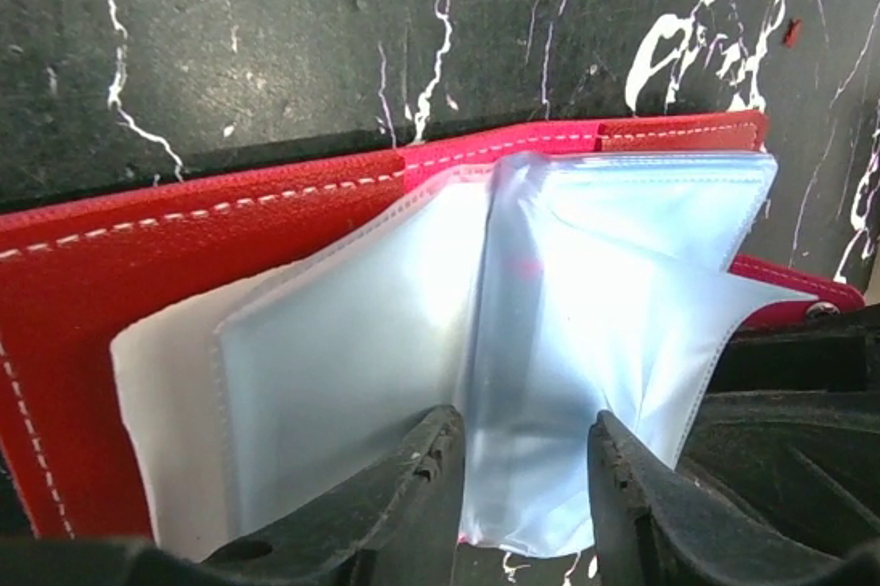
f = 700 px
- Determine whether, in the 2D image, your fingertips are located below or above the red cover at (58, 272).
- below
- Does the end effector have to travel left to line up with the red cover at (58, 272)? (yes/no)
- yes
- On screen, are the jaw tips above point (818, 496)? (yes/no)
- yes
